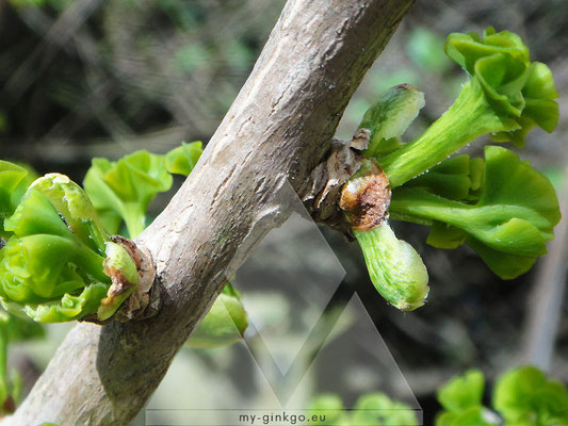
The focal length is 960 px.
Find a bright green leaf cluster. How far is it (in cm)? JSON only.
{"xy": [463, 181], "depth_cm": 7.0}
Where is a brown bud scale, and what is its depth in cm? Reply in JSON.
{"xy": [366, 199], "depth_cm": 6.5}
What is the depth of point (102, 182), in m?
0.079
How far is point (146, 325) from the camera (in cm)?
6.4
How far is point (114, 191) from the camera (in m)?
0.079
